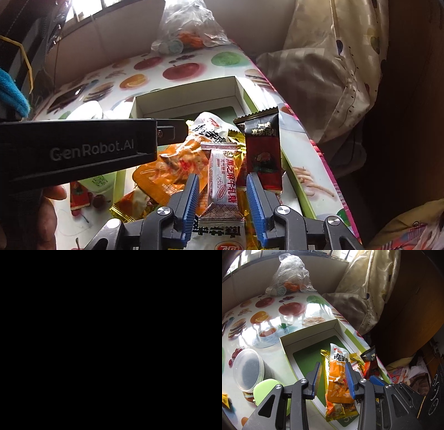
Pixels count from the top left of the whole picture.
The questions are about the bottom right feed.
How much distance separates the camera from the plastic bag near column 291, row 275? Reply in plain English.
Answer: In this image, the depth of the plastic bag near column 291, row 275 is roughly 9.0 inches.
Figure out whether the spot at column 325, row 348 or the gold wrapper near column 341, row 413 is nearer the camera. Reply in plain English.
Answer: Checking the gold wrapper near column 341, row 413 against the spot at column 325, row 348, the one with less depth is the gold wrapper near column 341, row 413.
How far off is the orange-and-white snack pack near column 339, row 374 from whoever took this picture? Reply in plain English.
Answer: The distance between the lens and the orange-and-white snack pack near column 339, row 374 is 5.3 inches.
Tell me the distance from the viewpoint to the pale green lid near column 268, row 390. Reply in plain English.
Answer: In camera coordinates, the pale green lid near column 268, row 390 has a depth of 2.7 inches.
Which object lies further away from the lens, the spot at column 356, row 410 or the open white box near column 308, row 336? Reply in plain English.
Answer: Of the spot at column 356, row 410 and the open white box near column 308, row 336, the one with the larger depth is the open white box near column 308, row 336.
